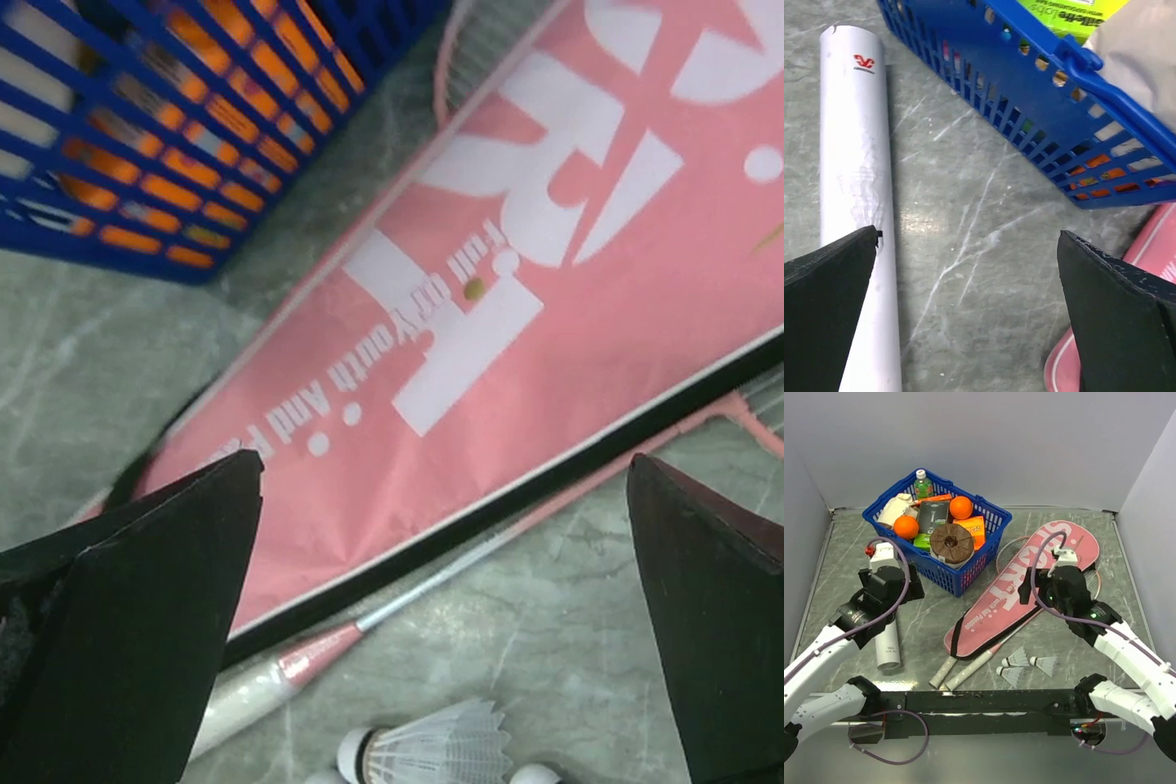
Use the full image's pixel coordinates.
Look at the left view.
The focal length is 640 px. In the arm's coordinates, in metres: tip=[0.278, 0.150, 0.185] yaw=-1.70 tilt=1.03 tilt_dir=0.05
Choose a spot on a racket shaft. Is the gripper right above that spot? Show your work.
Racket shaft: at (446, 572)
Spot straight below the gripper: (550, 471)
Offset right in the picture ≈ -0.055 m
Offset up in the picture ≈ -0.049 m
Picture right, in the arm's axes = (cos(yaw), sin(yaw)) = (cos(-1.70), sin(-1.70)) = (-0.129, -0.992)
Picture up, in the arm's axes = (-sin(yaw), cos(yaw)) = (0.992, -0.129)
Move = offset right * picture right + offset up * picture up = -0.055 * (-0.129, -0.992) + (-0.049) * (0.992, -0.129) = (-0.042, 0.061) m
Goal = tip + move = (0.278, 0.150) + (-0.042, 0.061) = (0.236, 0.211) m
Length of the move = sqrt((-0.042)^2 + 0.061^2) = 0.074 m
Lined up (within 0.02 m)? 0.074 >= 0.02, so no
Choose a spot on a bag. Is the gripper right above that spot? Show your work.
Bag: at (585, 278)
Spot straight below the gripper: (550, 471)
Offset right in the picture ≈ 0.018 m
Offset up in the picture ≈ 0.085 m
Picture right, in the arm's axes = (cos(yaw), sin(yaw)) = (cos(-1.70), sin(-1.70)) = (-0.129, -0.992)
Picture up, in the arm's axes = (-sin(yaw), cos(yaw)) = (0.992, -0.129)
Move = offset right * picture right + offset up * picture up = 0.018 * (-0.129, -0.992) + 0.085 * (0.992, -0.129) = (0.082, -0.029) m
Goal = tip + move = (0.278, 0.150) + (0.082, -0.029) = (0.360, 0.121) m
Length of the move = sqrt(0.082^2 + (-0.029)^2) = 0.087 m
Lined up (within 0.02 m)? 0.087 >= 0.02, so no
